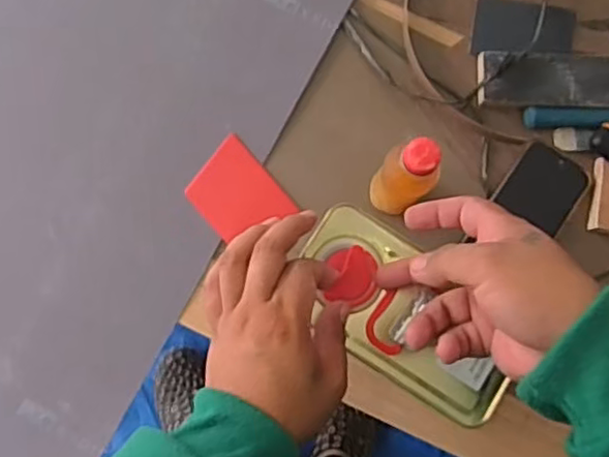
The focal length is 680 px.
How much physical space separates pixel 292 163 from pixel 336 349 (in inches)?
12.46

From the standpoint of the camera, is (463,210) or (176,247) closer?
(463,210)

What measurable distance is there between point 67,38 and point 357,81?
1.052 feet

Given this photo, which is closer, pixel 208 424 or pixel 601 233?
pixel 208 424

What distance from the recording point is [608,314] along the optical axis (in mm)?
340

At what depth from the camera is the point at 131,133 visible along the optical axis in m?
0.735

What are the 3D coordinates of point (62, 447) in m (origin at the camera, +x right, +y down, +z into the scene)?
(-0.247, 0.222, 0.707)

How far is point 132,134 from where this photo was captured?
2.410 ft

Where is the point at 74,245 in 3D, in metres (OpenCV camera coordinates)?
(-0.245, 0.017, 0.725)

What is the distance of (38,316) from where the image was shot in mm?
716

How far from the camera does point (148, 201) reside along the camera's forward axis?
0.739 meters

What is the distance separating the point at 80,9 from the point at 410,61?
37.1cm

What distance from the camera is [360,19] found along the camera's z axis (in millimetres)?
748

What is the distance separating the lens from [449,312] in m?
0.425

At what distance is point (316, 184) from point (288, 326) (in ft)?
1.077

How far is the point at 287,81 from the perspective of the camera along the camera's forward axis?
739 millimetres

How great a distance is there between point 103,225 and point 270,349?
0.390 metres

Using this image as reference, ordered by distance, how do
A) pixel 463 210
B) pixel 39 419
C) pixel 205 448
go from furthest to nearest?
pixel 39 419 > pixel 463 210 > pixel 205 448

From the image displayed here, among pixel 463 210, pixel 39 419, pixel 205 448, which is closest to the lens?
pixel 205 448

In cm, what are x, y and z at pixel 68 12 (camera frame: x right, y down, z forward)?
(-26.0, -23.8, 73.1)

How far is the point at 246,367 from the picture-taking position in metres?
0.409

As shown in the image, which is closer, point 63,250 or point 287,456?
point 287,456

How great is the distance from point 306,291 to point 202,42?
0.423 meters
